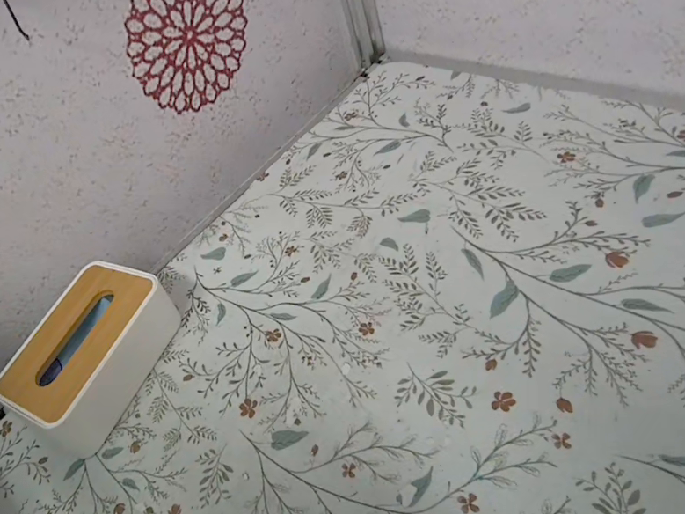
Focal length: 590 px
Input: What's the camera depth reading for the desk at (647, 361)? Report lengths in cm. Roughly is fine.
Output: 47 cm.
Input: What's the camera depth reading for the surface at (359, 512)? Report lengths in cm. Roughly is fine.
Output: 44 cm.
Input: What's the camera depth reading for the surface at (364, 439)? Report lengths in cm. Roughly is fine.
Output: 48 cm.
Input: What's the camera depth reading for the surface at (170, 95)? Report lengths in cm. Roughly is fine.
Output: 70 cm.
